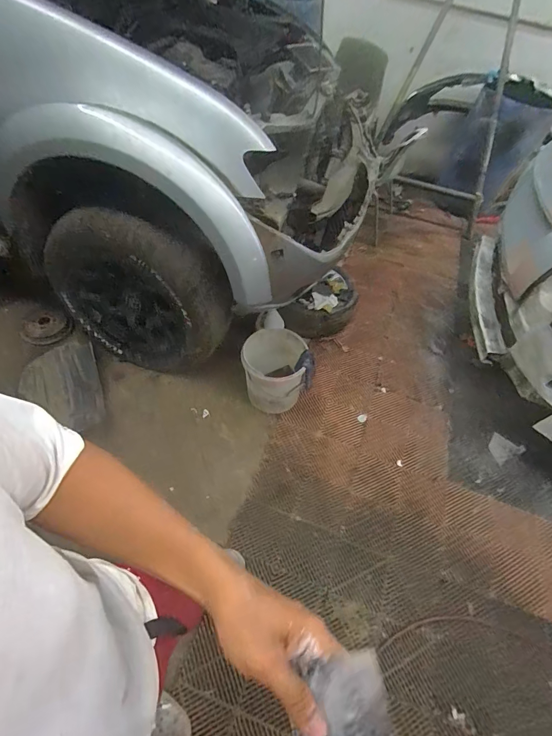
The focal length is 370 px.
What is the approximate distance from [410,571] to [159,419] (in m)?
1.236

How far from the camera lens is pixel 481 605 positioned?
1359 millimetres

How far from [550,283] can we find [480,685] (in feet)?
4.564

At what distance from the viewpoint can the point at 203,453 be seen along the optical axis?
64.57 inches

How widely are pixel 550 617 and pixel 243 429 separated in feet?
4.395

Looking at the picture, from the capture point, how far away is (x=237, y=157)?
118.9cm

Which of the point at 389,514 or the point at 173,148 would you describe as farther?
the point at 389,514

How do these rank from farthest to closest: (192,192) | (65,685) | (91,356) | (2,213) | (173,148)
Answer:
(91,356) → (2,213) → (192,192) → (173,148) → (65,685)

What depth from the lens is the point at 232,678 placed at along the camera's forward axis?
1.138m

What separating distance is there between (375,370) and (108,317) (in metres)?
1.366

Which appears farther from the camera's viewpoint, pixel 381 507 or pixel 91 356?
pixel 91 356

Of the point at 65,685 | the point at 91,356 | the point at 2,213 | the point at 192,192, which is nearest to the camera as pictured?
the point at 65,685

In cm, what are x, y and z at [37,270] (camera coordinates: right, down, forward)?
(-104.6, -42.7, 161.9)

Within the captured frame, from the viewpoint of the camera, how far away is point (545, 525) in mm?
1536

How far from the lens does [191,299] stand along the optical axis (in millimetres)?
1467

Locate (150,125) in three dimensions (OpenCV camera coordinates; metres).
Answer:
(-0.361, -0.700, 1.065)

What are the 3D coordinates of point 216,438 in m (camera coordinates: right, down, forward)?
(-0.268, 0.316, 1.665)

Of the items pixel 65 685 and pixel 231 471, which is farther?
pixel 231 471

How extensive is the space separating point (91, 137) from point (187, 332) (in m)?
0.737

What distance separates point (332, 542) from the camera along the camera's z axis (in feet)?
4.687

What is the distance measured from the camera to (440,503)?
62.16 inches

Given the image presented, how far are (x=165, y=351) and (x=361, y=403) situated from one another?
989mm

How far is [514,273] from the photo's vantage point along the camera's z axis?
1.513 meters
